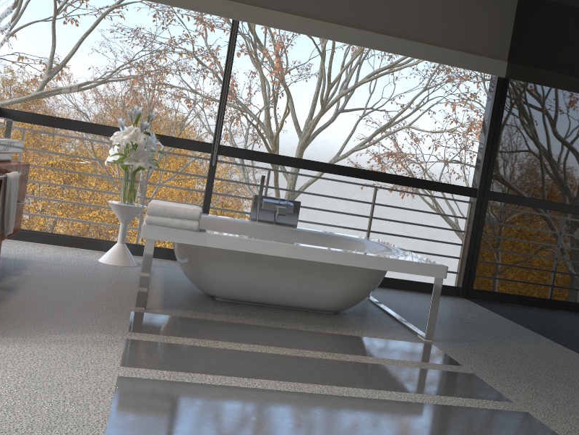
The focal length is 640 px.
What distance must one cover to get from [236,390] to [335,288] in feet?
5.60

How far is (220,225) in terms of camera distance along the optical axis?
4.99 meters

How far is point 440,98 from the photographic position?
8.13 m

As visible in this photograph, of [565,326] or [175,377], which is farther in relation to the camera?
[565,326]

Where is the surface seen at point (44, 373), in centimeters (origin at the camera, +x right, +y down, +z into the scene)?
(-97, 61, 257)

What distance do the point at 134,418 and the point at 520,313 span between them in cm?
393

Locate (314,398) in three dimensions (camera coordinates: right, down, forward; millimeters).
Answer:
(109, 775, 2777)

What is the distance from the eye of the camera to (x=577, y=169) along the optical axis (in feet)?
15.9

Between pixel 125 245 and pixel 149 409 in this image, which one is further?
pixel 125 245

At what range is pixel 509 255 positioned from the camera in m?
5.61

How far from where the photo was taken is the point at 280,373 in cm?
305

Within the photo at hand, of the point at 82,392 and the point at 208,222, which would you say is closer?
the point at 82,392

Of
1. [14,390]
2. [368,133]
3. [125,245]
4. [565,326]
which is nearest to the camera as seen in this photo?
[14,390]

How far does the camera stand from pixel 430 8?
5.91 meters

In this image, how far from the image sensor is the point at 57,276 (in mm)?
4354

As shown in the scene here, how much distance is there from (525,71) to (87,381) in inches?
188

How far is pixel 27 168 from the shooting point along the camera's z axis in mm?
4442

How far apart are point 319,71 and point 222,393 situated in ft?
56.6

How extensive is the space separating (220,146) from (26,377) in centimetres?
346

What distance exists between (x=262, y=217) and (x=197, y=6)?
6.30 feet

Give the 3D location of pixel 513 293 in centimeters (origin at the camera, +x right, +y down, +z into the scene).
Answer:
(192, 65, 547)

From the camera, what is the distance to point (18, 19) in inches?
648

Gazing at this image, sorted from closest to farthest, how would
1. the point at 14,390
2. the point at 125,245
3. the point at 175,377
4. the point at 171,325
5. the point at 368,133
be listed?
the point at 14,390 < the point at 175,377 < the point at 171,325 < the point at 125,245 < the point at 368,133
